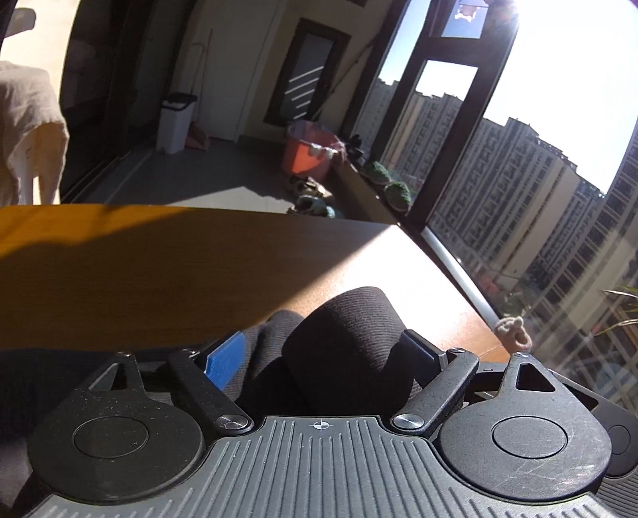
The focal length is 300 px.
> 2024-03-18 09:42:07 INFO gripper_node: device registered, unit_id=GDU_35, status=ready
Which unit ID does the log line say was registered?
The registered unit ID is GDU_35.
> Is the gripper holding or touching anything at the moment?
Dark ribbed fabric lies right by the jaws, but it isn't clear whether they are gripping it.
> what is the distance from camera to the orange bucket seen at (309, 150) minus the distance to the wooden table seen at (160, 271)
roughly 64.1 inches
> What's the distance from my viewpoint to the white bin seen at (176, 122)?
roughly 61.9 inches
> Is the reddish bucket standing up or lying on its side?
Standing upright
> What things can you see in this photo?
There is a wooden table, dark ribbed fabric, a reddish bucket, a white bin, some shoes, a pale cloth, large windows and tall buildings outside, with the black and grey gripper in front.
> How far would I have to move to get from the wooden table seen at (160, 271) to the orange bucket seen at (309, 150) in a straight line?
roughly 70.7 inches
